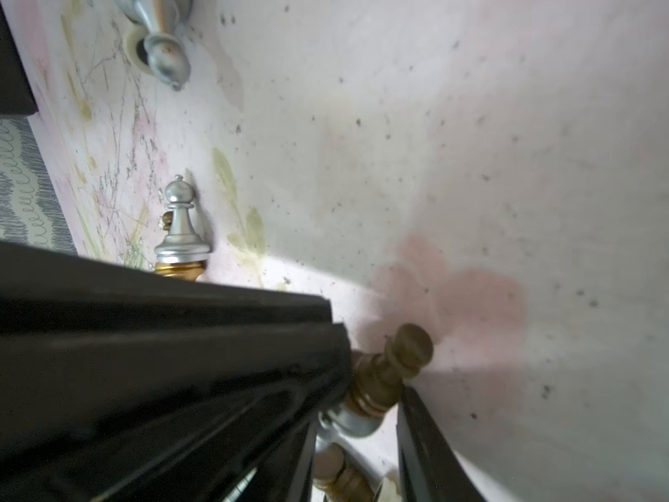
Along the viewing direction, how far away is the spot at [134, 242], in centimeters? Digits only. 26.6
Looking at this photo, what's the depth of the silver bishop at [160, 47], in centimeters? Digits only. 10.0
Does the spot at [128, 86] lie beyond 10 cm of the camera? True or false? true
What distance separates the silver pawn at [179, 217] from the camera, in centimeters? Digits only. 15.3
